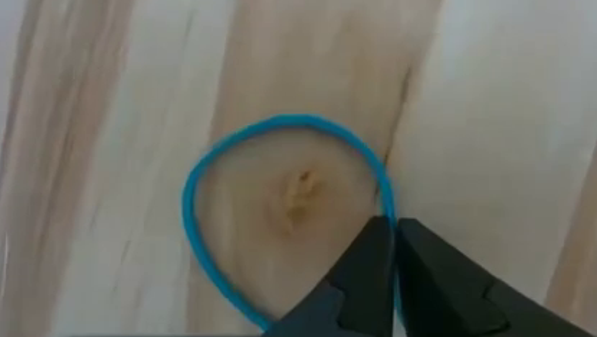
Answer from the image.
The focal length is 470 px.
Guess how far pixel 223,79 is from the lens. I need it in mm. 93 mm.
Guess how far pixel 590,164 is from the lens. I need it in mm. 88 mm.
Guess how far pixel 245,170 is from the lens. I need it in mm. 96 mm.
